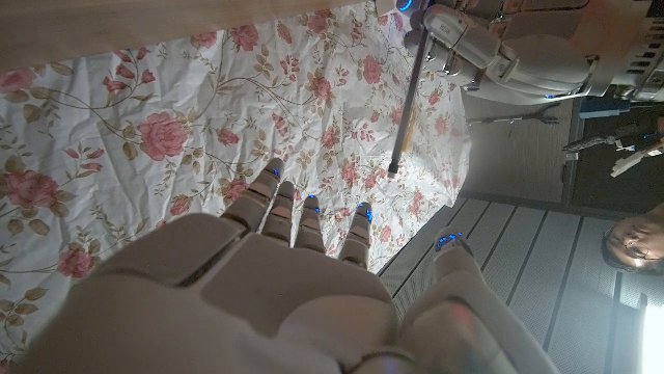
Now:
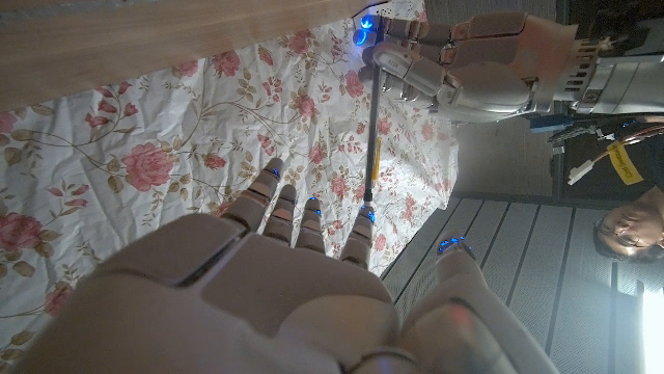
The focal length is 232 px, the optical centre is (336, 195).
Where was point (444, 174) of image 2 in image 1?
[454, 171]
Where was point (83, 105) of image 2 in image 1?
[101, 68]
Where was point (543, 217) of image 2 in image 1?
[549, 223]
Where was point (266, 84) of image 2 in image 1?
[283, 62]
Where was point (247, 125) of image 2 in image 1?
[262, 103]
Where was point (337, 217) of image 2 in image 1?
[345, 205]
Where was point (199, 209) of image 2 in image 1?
[210, 184]
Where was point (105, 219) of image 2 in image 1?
[118, 185]
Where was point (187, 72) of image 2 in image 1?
[205, 43]
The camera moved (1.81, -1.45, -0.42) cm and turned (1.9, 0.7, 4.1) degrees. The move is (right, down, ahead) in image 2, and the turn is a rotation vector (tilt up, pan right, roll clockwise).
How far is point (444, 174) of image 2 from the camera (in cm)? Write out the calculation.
Same point in image 1: (454, 171)
Lens distortion: small
Without the rotation = (454, 171) rotated by (-1.9, -0.7, -4.1) degrees = (448, 171)
Shift in x = 448 - 444 = 4 px, too small to triangulate
Depth by eye ~ 111.3 cm
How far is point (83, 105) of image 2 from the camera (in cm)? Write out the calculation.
Same point in image 1: (101, 68)
Lens distortion: small, but non-square pixels can throw off triangulation
Depth by eye ~ 39.1 cm
